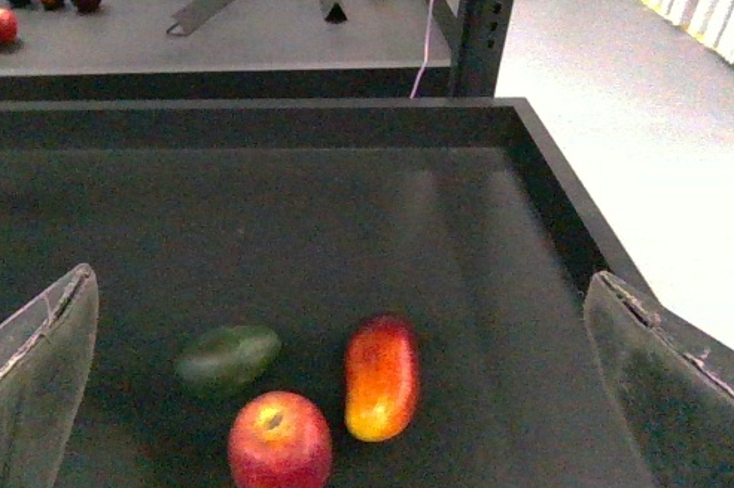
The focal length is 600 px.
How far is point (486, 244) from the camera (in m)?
0.70
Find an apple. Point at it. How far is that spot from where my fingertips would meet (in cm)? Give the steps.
Where the fingertips would meet: at (338, 290), depth: about 10.0 cm
Apple: at (279, 448), depth: about 43.3 cm
Forward = object depth - fingertip depth = 43.3 - 10.0 = 33.3 cm
Right of the fingertips: about -1.8 cm
Down from the fingertips: about 19.1 cm
Total distance = sqrt(forward^2 + right^2 + down^2) = sqrt(33.3^2 + (-1.8)^2 + 19.1^2) = 38.4 cm
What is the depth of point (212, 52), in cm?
116.0
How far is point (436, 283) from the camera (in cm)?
64.8
